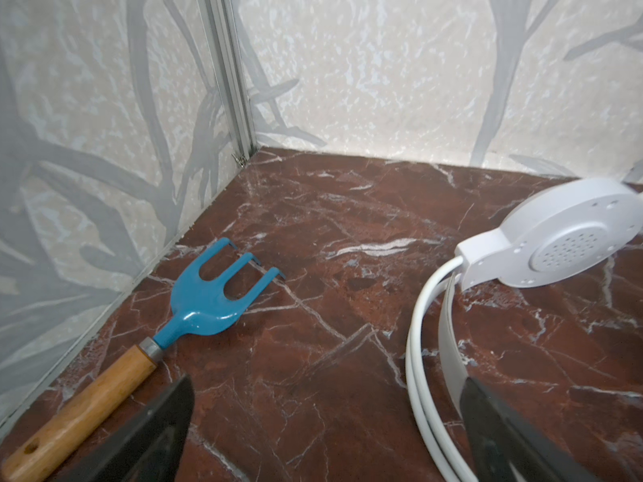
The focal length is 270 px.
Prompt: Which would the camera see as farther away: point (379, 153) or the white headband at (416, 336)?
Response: point (379, 153)

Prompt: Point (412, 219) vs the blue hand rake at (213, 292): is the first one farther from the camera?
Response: yes

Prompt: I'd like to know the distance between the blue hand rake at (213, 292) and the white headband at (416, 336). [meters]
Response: 0.16m

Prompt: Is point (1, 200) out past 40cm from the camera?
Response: no

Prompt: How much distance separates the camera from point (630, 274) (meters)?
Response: 0.25m

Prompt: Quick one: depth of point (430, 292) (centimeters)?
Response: 19cm

